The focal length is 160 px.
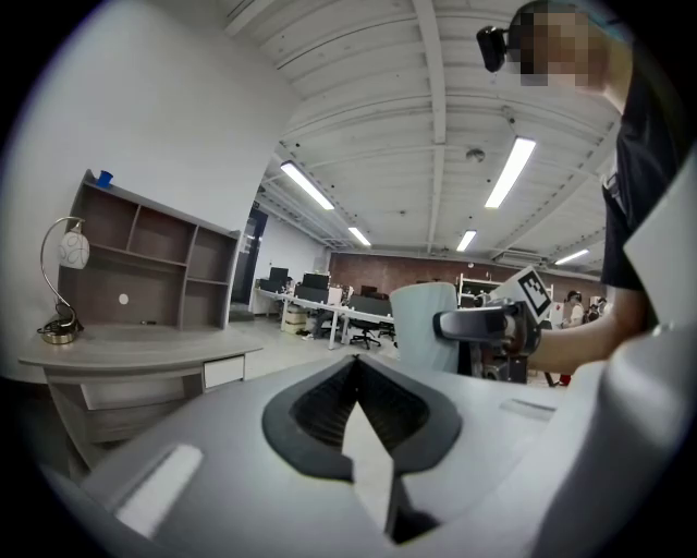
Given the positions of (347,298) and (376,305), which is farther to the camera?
(347,298)

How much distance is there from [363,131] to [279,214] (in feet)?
9.794

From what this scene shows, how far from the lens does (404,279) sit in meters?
4.852

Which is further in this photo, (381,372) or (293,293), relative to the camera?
(293,293)

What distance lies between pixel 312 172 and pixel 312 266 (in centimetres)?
324.8

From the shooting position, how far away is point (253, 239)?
3688 mm

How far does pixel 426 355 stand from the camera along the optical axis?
152mm

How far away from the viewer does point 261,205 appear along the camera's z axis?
331.5 cm

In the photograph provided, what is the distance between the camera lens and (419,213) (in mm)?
3161

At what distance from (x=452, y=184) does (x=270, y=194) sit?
3.572 m

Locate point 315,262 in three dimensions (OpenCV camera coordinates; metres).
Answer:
(-1.196, -0.546, 5.395)

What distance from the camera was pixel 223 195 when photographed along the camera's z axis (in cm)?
82.0

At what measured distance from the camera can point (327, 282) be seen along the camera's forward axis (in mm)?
3038

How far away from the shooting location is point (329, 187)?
2.832 metres

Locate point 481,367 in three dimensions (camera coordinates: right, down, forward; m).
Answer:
(0.158, 0.108, 0.153)

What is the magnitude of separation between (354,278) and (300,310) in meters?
2.419

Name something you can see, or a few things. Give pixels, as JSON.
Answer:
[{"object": "shelf", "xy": [154, 267]}]

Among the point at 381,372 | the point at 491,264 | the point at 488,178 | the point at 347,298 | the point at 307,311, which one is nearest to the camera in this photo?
the point at 381,372
